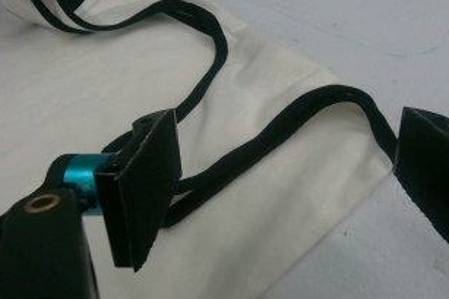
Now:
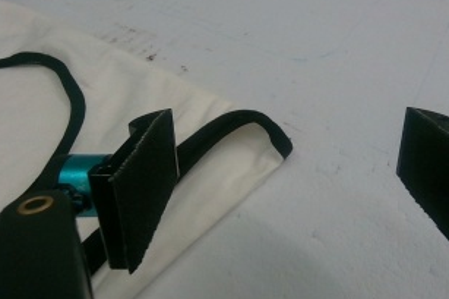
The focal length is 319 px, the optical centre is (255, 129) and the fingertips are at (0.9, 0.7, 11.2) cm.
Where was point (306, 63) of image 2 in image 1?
[407, 59]
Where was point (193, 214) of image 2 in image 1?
[299, 227]
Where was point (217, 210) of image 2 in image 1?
[322, 224]
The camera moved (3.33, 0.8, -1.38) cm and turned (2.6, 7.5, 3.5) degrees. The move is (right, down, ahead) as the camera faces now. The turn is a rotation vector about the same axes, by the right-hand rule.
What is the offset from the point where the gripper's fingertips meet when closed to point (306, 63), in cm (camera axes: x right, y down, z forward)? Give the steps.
In image 1: (407, 59)
Lens distortion: small
Without the rotation = (407, 59) rotated by (-2.6, -7.5, -3.5) degrees = (354, 70)
Shift in x = 354 - 306 = 48 px
Pixels from centre = 354 - 255 = 99 px
Depth = (focal length × move right - pixels from centre × move ahead) / shift = (319 × 3.33 - 99 × (-1.38)) / 48 = (1062.27 - (-136.62)) / 48 = 1198.89 / 48 = 25.0 cm
Right of the camera = (x - centre x) × depth / focal length = (306 - 255) × 25.0 / 319 = 4.0 cm
Down from the camera = (y - centre y) × depth / focal length = (63 - 129) × 25.0 / 319 = -5.2 cm
From the fingertips = (right, down, depth) - fingertips = (4.0, -5.2, 25.0) - (0.9, 0.7, 11.2) = (3.1, -5.9, 13.8) cm
Is that point where the fingertips would close? no
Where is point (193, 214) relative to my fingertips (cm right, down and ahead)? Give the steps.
In image 1: (299, 227)
Lens distortion: small
Without the rotation = (299, 227) rotated by (-2.6, -7.5, -3.5) degrees = (264, 240)
Shift in x = 264 - 193 = 71 px
Pixels from centre = 264 - 255 = 9 px
Depth = (focal length × move right - pixels from centre × move ahead) / shift = (319 × 3.33 - 9 × (-1.38)) / 71 = (1062.27 - (-12.42)) / 71 = 1074.69 / 71 = 15.1 cm
Right of the camera = (x - centre x) × depth / focal length = (193 - 255) × 15.1 / 319 = -2.9 cm
Down from the camera = (y - centre y) × depth / focal length = (214 - 129) × 15.1 / 319 = 4.0 cm
From the fingertips = (right, down, depth) - fingertips = (-2.9, 4.0, 15.1) - (0.9, 0.7, 11.2) = (-3.8, 3.3, 3.9) cm
Is that point where the fingertips would close? no
